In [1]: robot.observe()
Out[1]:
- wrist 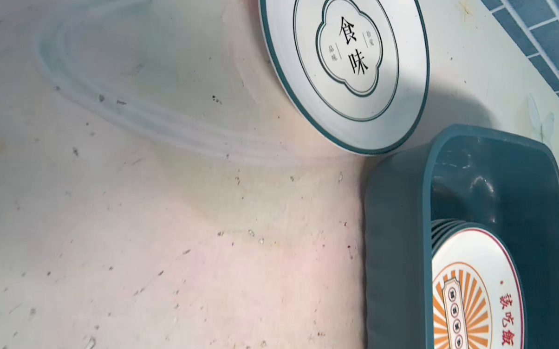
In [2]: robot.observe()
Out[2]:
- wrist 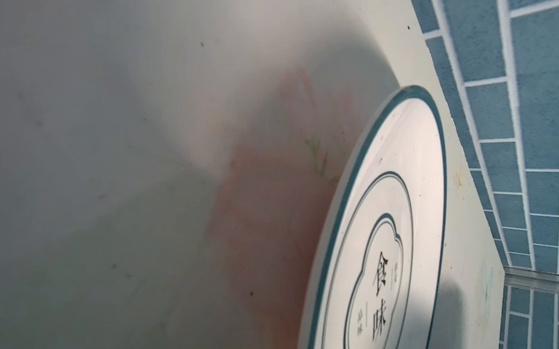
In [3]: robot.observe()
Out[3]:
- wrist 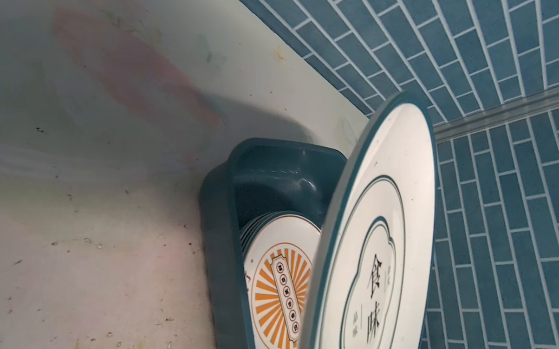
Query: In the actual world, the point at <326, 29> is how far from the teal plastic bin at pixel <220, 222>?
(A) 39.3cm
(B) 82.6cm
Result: A
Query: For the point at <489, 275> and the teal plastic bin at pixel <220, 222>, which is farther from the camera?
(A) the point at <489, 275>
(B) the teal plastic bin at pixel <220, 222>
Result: A
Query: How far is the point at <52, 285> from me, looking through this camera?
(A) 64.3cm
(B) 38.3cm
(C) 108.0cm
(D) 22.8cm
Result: D
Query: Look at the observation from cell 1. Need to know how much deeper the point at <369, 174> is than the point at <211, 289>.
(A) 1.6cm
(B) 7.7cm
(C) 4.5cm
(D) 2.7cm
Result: B
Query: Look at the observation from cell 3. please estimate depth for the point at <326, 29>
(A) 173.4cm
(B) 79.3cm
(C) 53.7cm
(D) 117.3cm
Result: C
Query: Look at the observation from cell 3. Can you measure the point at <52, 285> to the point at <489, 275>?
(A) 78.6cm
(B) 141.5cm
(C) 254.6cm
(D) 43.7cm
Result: A
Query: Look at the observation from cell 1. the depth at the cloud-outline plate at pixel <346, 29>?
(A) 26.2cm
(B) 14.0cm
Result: A
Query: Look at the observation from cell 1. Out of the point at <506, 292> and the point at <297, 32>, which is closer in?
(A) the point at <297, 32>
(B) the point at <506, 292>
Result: A
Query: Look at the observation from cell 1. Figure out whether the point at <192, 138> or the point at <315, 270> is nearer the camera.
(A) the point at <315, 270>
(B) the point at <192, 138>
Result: B
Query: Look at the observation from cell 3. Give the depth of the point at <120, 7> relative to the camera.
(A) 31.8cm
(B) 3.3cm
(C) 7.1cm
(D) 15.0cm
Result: A
